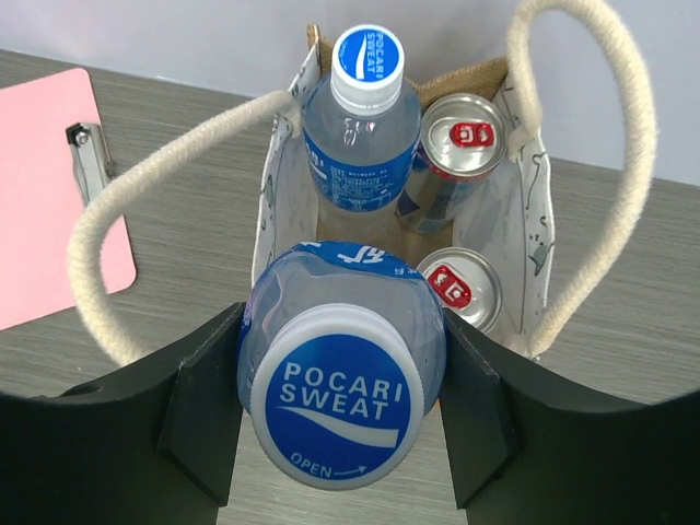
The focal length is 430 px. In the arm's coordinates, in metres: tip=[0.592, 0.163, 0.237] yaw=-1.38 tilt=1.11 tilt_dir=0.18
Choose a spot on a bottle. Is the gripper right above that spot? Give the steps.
Bottle: pixel (341, 339)
Spot straight below the gripper: (343, 313)
Error right in the image ≈ 0.000 m
Error up in the image ≈ -0.012 m
Image right, in the arm's axes = (cos(yaw), sin(yaw)) = (cos(-1.38), sin(-1.38)) = (0.190, -0.982)
Image up, in the arm's axes = (-sin(yaw), cos(yaw)) = (0.982, 0.190)
Move = error right × image right + error up × image up = 0.000 × (0.190, -0.982) + (-0.012) × (0.982, 0.190) = (-0.012, -0.002) m
Target = tip + move = (0.592, 0.163) + (-0.012, -0.002) = (0.580, 0.161) m
Distance to move = √((-0.012)² + (-0.002)²) = 0.012 m
Lined up (within 0.02 m)? 0.012 < 0.02, so yes
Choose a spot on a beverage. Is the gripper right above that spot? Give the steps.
Beverage: pixel (463, 131)
Spot straight below the gripper: (343, 313)
Error right in the image ≈ 0.068 m
Error up in the image ≈ 0.112 m
Image right, in the arm's axes = (cos(yaw), sin(yaw)) = (cos(-1.38), sin(-1.38)) = (0.190, -0.982)
Image up, in the arm's axes = (-sin(yaw), cos(yaw)) = (0.982, 0.190)
Move = error right × image right + error up × image up = 0.068 × (0.190, -0.982) + 0.112 × (0.982, 0.190) = (0.123, -0.045) m
Target = tip + move = (0.592, 0.163) + (0.123, -0.045) = (0.715, 0.118) m
Distance to move = √(0.123² + (-0.045)²) = 0.131 m
Lined up (within 0.02 m)? 0.131 ≥ 0.02, so no
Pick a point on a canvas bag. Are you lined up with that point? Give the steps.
Canvas bag: pixel (506, 223)
Spot straight below the gripper: (343, 313)
Error right in the image ≈ 0.100 m
Error up in the image ≈ 0.067 m
Image right, in the arm's axes = (cos(yaw), sin(yaw)) = (cos(-1.38), sin(-1.38)) = (0.190, -0.982)
Image up, in the arm's axes = (-sin(yaw), cos(yaw)) = (0.982, 0.190)
Move = error right × image right + error up × image up = 0.100 × (0.190, -0.982) + 0.067 × (0.982, 0.190) = (0.085, -0.085) m
Target = tip + move = (0.592, 0.163) + (0.085, -0.085) = (0.677, 0.078) m
Distance to move = √(0.085² + (-0.085)²) = 0.120 m
Lined up (within 0.02 m)? 0.120 ≥ 0.02, so no
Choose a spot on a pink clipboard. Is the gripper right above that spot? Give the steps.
Pink clipboard: pixel (39, 194)
Spot straight below the gripper: (343, 313)
Error right in the image ≈ -0.266 m
Error up in the image ≈ 0.126 m
Image right, in the arm's axes = (cos(yaw), sin(yaw)) = (cos(-1.38), sin(-1.38)) = (0.190, -0.982)
Image up, in the arm's axes = (-sin(yaw), cos(yaw)) = (0.982, 0.190)
Move = error right × image right + error up × image up = -0.266 × (0.190, -0.982) + 0.126 × (0.982, 0.190) = (0.073, 0.285) m
Target = tip + move = (0.592, 0.163) + (0.073, 0.285) = (0.665, 0.448) m
Distance to move = √(0.073² + 0.285²) = 0.294 m
Lined up (within 0.02 m)? 0.294 ≥ 0.02, so no
